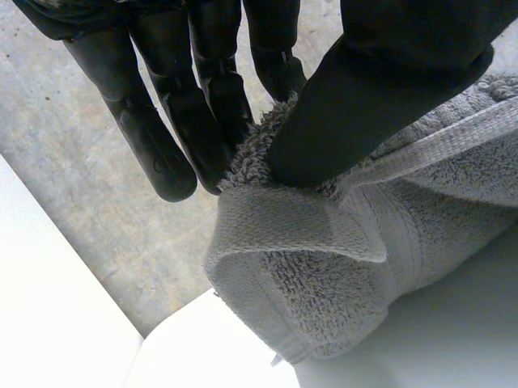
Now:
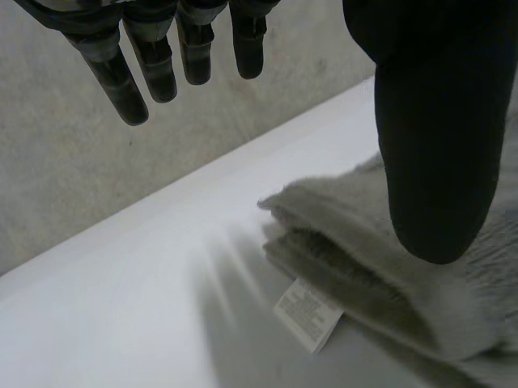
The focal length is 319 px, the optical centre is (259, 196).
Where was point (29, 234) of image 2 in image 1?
[180, 284]
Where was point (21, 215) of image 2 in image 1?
[174, 266]
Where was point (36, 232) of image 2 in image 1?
[185, 282]
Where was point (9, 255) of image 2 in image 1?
[164, 305]
